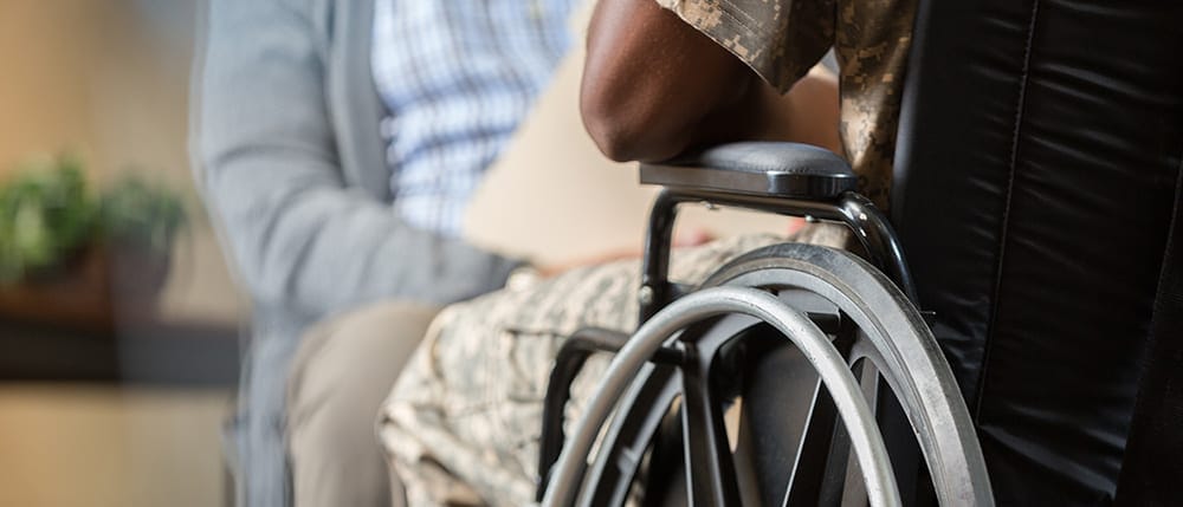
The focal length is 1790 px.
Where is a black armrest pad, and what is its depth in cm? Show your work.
Location: (757, 170)
Edges: (641, 168), (857, 177)
Apparent size = √((857 − 641)² + (177 − 168)²) = 216 px
Real size ≈ 16.0 cm
Depth = focal length × real size / apparent size = 1790 × 16.0 / 216 = 132.6 cm
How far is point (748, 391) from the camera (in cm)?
144.9
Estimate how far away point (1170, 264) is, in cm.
122.3
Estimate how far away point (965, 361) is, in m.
1.289
